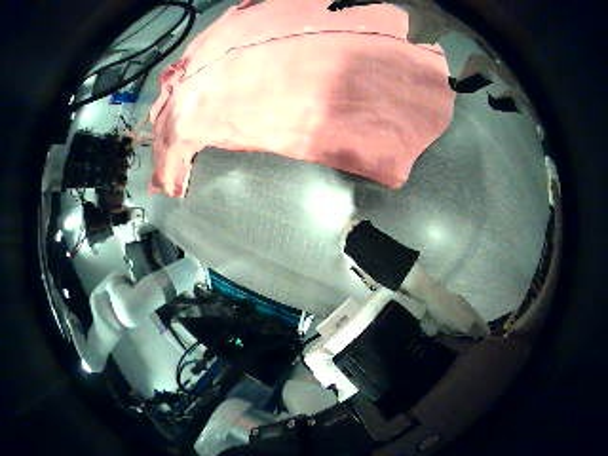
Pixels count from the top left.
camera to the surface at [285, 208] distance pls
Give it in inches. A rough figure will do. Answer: 7
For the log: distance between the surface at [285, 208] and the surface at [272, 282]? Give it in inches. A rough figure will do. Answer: 5
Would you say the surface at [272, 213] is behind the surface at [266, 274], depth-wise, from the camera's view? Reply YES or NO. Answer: NO
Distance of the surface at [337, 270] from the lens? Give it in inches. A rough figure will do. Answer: 7
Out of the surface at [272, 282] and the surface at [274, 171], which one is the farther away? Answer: surface at [272, 282]
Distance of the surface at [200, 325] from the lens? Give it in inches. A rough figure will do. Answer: 14
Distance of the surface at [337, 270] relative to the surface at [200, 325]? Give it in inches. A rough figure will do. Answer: 19
